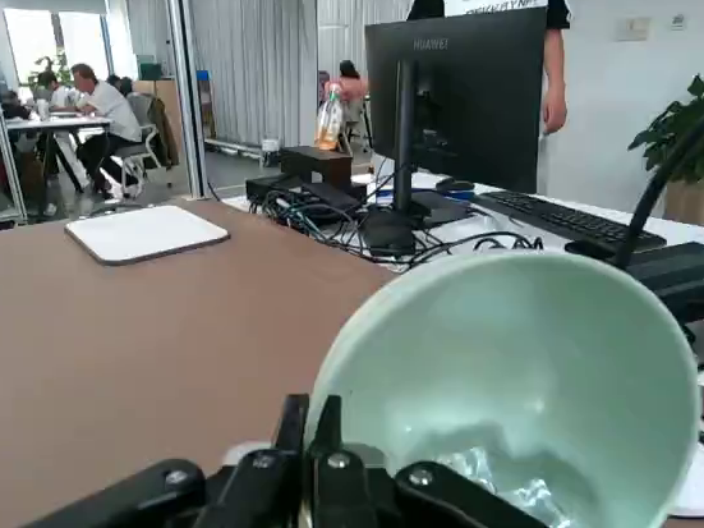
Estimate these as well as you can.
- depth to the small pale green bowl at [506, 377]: 193 millimetres
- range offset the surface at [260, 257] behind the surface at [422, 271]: 698 millimetres
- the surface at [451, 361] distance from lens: 190 millimetres
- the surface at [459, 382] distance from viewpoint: 196 millimetres
